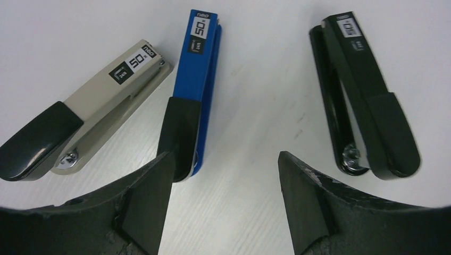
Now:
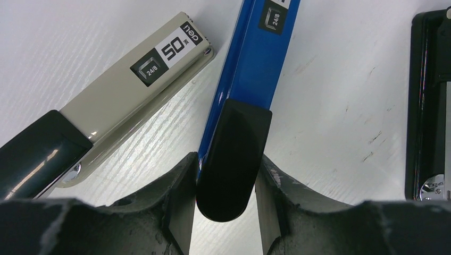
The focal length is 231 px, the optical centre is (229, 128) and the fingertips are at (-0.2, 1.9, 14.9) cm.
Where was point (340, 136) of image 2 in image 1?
[273, 119]
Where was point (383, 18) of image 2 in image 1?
[288, 33]
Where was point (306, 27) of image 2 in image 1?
[232, 45]
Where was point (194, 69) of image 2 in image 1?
[158, 77]
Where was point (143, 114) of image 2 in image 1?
[123, 113]
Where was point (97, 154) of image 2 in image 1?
[90, 146]
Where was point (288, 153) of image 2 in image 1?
[234, 137]
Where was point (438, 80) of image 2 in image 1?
[332, 68]
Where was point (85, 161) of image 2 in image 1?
[82, 151]
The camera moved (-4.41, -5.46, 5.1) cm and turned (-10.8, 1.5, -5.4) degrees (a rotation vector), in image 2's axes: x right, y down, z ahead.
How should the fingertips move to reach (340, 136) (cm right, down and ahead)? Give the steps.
In image 1: (273, 119)
Lens distortion: small
Corrected for the turn = (273, 119) rotated by (10.8, -1.5, 5.4) degrees = (270, 79)
Disparity in x = 270 − 340 = -70 px
Pixels from centre = 270 − 229 = 41 px
Depth = (focal length × move right − pixels from centre × move ahead) / disparity = (231 × (-4.41) − 41 × 5.1) / (-70) = (-1018.71 − 209.1) / (-70) = -1227.81 / (-70) = 17.5 cm
Right of the camera = (x − centre x) × depth / focal length = (340 − 229) × 17.5 / 231 = 8.4 cm
Down from the camera = (y − centre y) × depth / focal length = (136 − 128) × 17.5 / 231 = 0.6 cm
From the fingertips = (right, down, depth) − fingertips = (8.4, 0.6, 17.5) − (-0.2, 1.9, 14.9) = (8.6, -1.3, 2.6) cm
Between the fingers? no
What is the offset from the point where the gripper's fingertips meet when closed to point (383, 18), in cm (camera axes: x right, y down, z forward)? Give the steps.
In image 1: (288, 33)
Lens distortion: small
Corrected for the turn = (288, 33) rotated by (10.8, -1.5, 5.4) degrees = (299, -15)
Disparity in x = 299 − 383 = -84 px
Pixels from centre = 299 − 229 = 70 px
Depth = (focal length × move right − pixels from centre × move ahead) / disparity = (231 × (-4.41) − 70 × 5.1) / (-84) = (-1018.71 − 357) / (-84) = -1375.71 / (-84) = 16.4 cm
Right of the camera ≈ 11.1 cm
Down from the camera ≈ -7.9 cm
From the fingertips = (right, down, depth) − fingertips = (11.1, -7.9, 16.4) − (-0.2, 1.9, 14.9) = (11.3, -9.8, 1.5) cm
Between the fingers? no
